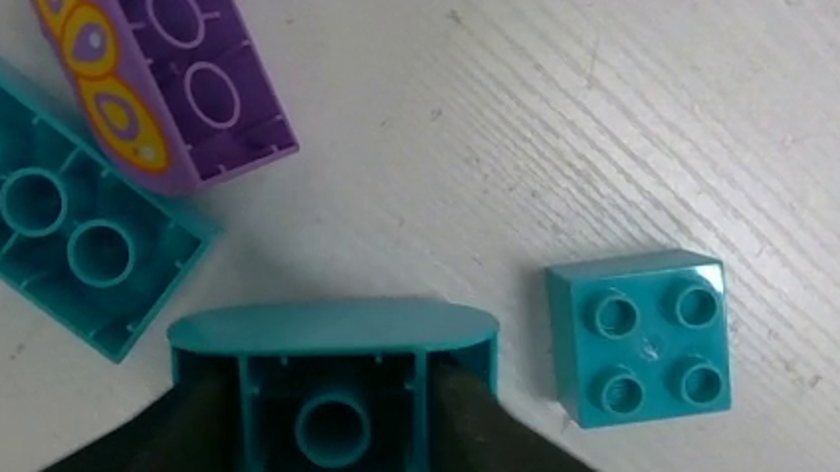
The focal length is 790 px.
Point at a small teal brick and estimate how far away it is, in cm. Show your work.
Location: (638, 320)
Edges: (631, 257), (651, 418)
Apparent size = sqrt((651 - 631)**2 + (418 - 257)**2) = 162 px
Real size ~ 3.3 cm
Depth = focal length * real size / apparent size = 790 * 3.3 / 162 = 16.1 cm
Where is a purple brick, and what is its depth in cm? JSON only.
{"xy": [145, 32], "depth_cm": 13.9}
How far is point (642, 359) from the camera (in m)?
0.16
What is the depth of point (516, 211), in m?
0.17
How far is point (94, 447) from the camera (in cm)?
9.8
